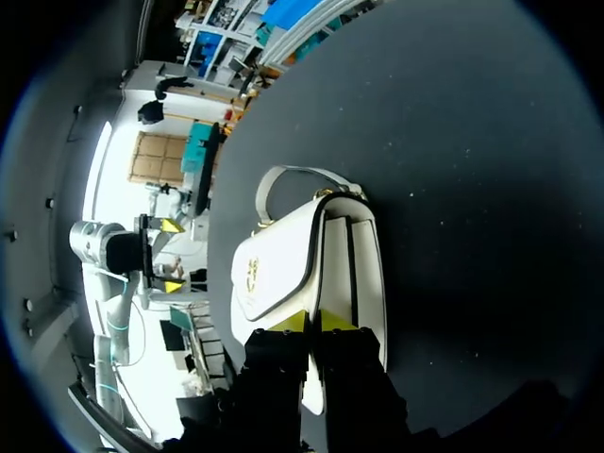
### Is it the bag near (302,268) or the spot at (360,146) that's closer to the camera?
The bag near (302,268).

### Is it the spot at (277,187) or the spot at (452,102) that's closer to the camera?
The spot at (452,102).

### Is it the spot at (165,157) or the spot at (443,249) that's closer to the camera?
The spot at (443,249).

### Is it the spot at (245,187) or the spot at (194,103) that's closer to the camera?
The spot at (245,187).

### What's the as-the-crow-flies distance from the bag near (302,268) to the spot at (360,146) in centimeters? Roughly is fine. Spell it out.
Twelve centimetres.

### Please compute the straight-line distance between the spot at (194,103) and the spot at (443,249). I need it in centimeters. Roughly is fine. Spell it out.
Three hundred seventy-one centimetres.

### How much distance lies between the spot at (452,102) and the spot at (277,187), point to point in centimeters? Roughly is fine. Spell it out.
Twenty-four centimetres.

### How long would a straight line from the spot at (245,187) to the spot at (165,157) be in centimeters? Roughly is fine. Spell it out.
Three hundred nine centimetres.

